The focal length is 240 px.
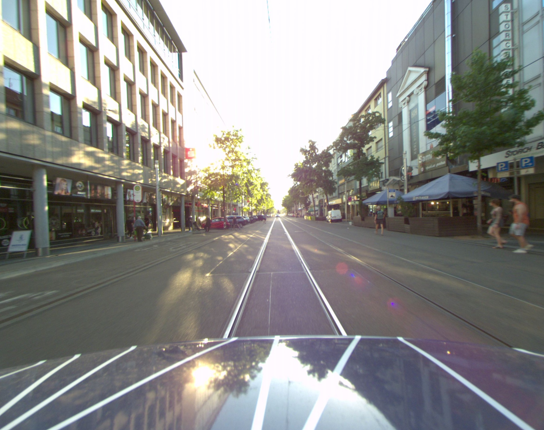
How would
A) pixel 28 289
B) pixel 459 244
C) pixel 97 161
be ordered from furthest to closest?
pixel 97 161
pixel 459 244
pixel 28 289

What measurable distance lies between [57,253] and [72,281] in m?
6.85

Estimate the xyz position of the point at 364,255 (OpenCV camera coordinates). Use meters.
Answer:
(3.51, 1.54, 8.93)

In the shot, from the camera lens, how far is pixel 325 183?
38.9 meters

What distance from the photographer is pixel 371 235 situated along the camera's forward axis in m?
15.5

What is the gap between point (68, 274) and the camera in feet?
25.4

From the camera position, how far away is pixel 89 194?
13.0 m

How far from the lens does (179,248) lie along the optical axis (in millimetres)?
13235

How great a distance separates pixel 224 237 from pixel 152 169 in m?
7.64

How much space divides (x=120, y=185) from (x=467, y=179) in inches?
809

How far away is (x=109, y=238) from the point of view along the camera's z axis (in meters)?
18.9

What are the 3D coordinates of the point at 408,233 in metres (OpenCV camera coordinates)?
(8.41, 1.14, 14.49)

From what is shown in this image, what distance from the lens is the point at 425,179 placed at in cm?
1693

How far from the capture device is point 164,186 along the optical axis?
68.0ft

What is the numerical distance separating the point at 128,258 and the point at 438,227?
1458 cm

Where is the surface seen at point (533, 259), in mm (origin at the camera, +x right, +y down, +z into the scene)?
(7687, 1303, 6809)

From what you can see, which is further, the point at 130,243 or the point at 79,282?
the point at 130,243

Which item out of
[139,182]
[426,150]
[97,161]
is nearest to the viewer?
[97,161]

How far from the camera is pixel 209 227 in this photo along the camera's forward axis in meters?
24.7

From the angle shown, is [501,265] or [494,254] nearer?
[501,265]

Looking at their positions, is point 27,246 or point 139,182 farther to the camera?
point 139,182

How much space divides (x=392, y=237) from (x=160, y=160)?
61.1ft

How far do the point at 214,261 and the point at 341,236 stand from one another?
9521mm
